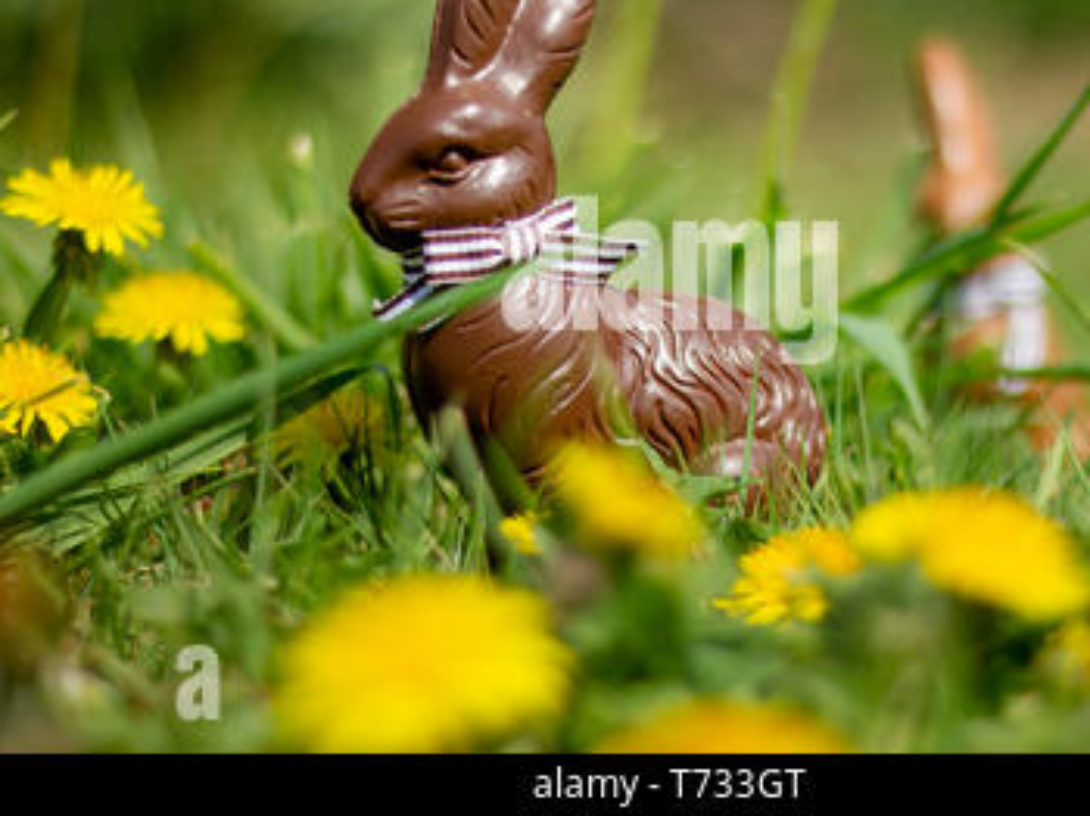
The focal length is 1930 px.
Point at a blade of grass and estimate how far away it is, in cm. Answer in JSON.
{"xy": [1060, 216], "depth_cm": 46.3}
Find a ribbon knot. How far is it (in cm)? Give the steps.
Pixel: (506, 250)
Edge pixels: (375, 303), (639, 244)
Apparent span = √((639 - 375)² + (303 - 244)²) = 271 px
Physical span ≈ 5.6 cm
Distance from the camera = focal length · physical span / apparent span = 1930 · 5.6 / 271 = 39.9 cm
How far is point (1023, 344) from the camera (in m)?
0.571
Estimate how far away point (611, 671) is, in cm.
32.7
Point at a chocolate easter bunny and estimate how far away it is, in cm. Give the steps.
Pixel: (512, 210)
Edge pixels: (437, 4), (692, 471)
Apparent span = √((692 - 437)² + (471 - 4)²) = 532 px
Physical span ≈ 11.2 cm
Distance from the camera = focal length · physical span / apparent span = 1930 · 11.2 / 532 = 40.6 cm
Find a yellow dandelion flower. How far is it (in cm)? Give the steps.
Pixel: (421, 668)
Edge pixels: (278, 686), (568, 649)
Apparent span = √((568 - 278)² + (686 - 649)²) = 292 px
Physical span ≈ 4.4 cm
Distance from the camera = focal length · physical span / apparent span = 1930 · 4.4 / 292 = 29.1 cm
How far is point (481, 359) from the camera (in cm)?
39.9
